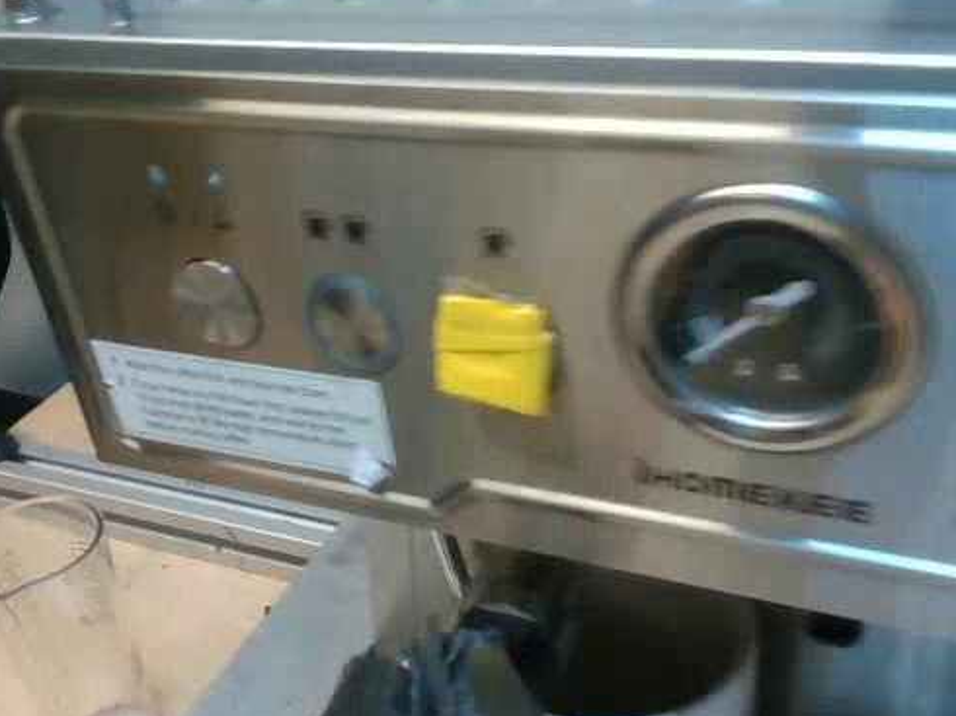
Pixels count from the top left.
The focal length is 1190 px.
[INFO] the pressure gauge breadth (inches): 2
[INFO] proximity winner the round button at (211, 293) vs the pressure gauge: pressure gauge
